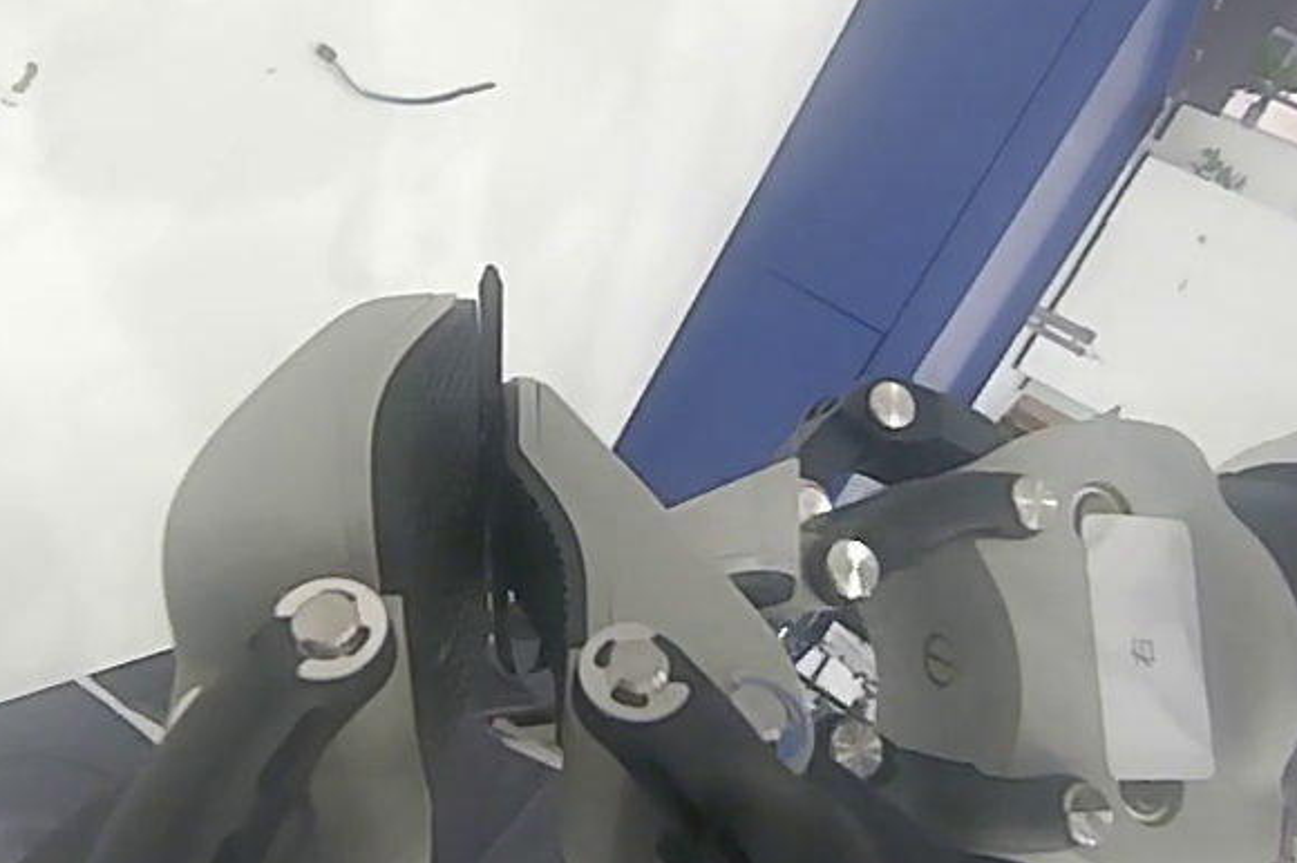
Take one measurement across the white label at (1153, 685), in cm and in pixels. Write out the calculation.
Physical size ≈ 3.9 cm
Edges: (1138, 517), (1162, 778)
Apparent size = √((1162 − 1138)² + (778 − 517)²) = 262 px
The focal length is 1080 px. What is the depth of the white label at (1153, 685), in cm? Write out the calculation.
Depth = focal length × physical size / apparent size = 1080 × 3.9 / 262 = 16.1 cm
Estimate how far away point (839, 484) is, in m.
0.174
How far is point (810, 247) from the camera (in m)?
0.736
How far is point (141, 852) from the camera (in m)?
0.074
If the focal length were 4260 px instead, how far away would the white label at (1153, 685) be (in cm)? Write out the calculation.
Depth = focal length × physical size / apparent size = 4260 × 3.9 / 262 = 63.4 cm
